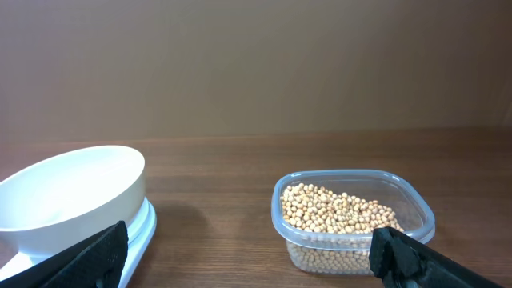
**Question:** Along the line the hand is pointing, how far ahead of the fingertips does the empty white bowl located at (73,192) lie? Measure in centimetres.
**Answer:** about 23.1 cm

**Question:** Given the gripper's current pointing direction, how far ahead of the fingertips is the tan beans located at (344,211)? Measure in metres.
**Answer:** about 0.174 m

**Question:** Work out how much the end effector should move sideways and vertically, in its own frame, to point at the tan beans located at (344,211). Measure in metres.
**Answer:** right by 0.106 m, down by 0.128 m

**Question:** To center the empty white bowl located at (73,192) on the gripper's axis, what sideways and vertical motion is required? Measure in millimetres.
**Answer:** left by 259 mm, down by 144 mm

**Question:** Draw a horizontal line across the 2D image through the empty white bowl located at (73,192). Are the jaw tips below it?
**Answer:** yes

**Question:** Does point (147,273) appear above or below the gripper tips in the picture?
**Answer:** below

